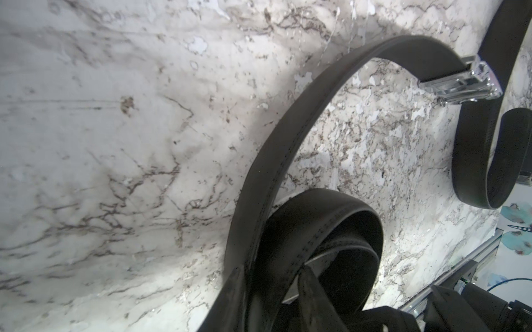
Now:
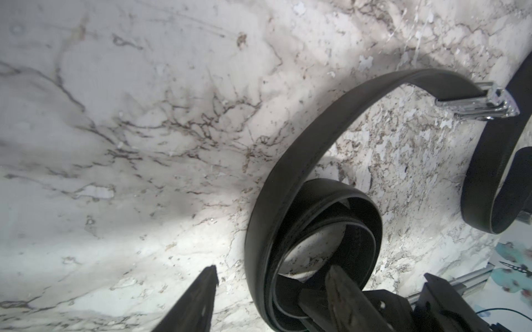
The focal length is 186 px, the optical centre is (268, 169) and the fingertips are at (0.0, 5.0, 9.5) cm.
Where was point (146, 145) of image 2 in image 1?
[30, 264]
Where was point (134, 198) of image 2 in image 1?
[34, 327]
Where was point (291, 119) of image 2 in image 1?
[225, 170]
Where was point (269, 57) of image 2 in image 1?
[173, 112]
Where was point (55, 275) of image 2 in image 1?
out of view
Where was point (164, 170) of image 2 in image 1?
[66, 283]
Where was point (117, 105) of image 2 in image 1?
out of view
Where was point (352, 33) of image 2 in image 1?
[277, 53]
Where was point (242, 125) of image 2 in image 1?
[160, 198]
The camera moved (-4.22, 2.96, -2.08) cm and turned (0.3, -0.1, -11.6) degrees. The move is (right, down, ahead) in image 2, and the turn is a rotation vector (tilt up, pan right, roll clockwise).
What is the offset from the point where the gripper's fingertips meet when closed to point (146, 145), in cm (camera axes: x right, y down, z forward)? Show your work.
In image 1: (30, 264)
Lens distortion: small
Corrected for the turn = (30, 264) rotated by (-0.3, 0.1, 11.6) degrees = (16, 215)
Disparity in x = 16 - 146 = -130 px
Pixels from centre = 16 - 268 = -252 px
Depth = (focal length * move right - pixels from centre * move ahead) / disparity = (186 * (-4.22) - (-252) * (-2.08)) / (-130) = (-784.92 - 524.16) / (-130) = -1309.08 / (-130) = 10.1 cm
Right of the camera = (x - centre x) * depth / focal length = (146 - 268) * 10.1 / 186 = -6.6 cm
Down from the camera = (y - centre y) * depth / focal length = (145 - 169) * 10.1 / 186 = -1.3 cm
Offset = (right, down, depth) - fingertips = (-6.6, -1.3, 10.1) - (0.0, 5.0, 9.5) = (-6.6, -6.3, 0.6) cm
Between the fingers? no
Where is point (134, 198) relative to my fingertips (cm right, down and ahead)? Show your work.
In image 1: (34, 327)
Lens distortion: small
Corrected for the turn = (34, 327) rotated by (-0.3, 0.1, 11.6) degrees = (7, 278)
Disparity in x = 7 - 134 = -127 px
Pixels from centre = 7 - 268 = -261 px
Depth = (focal length * move right - pixels from centre * move ahead) / disparity = (186 * (-4.22) - (-261) * (-2.08)) / (-127) = (-784.92 - 542.88) / (-127) = -1327.8 / (-127) = 10.5 cm
Right of the camera = (x - centre x) * depth / focal length = (134 - 268) * 10.5 / 186 = -7.6 cm
Down from the camera = (y - centre y) * depth / focal length = (198 - 169) * 10.5 / 186 = 1.6 cm
Offset = (right, down, depth) - fingertips = (-7.6, 1.6, 10.5) - (0.0, 5.0, 9.5) = (-7.6, -3.4, 1.0) cm
Between the fingers? no
